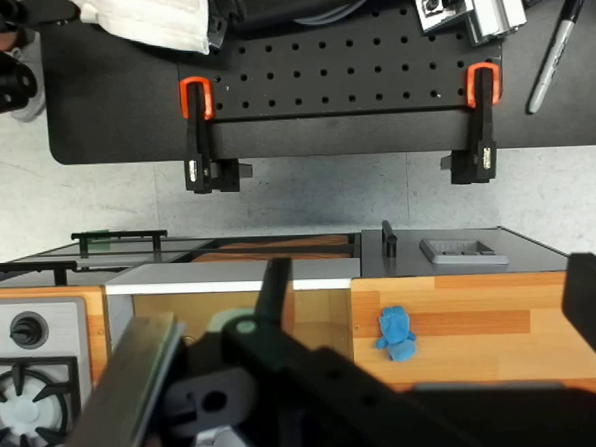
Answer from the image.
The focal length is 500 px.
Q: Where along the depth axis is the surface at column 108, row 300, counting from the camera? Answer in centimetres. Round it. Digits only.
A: 71
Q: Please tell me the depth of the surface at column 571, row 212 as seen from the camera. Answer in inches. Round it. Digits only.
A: 44
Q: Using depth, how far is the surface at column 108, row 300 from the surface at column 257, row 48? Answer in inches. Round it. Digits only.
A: 15
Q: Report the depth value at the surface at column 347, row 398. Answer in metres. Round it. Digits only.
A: 0.08
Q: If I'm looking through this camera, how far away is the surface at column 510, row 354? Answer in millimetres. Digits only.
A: 607
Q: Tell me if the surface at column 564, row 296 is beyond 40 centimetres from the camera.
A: no
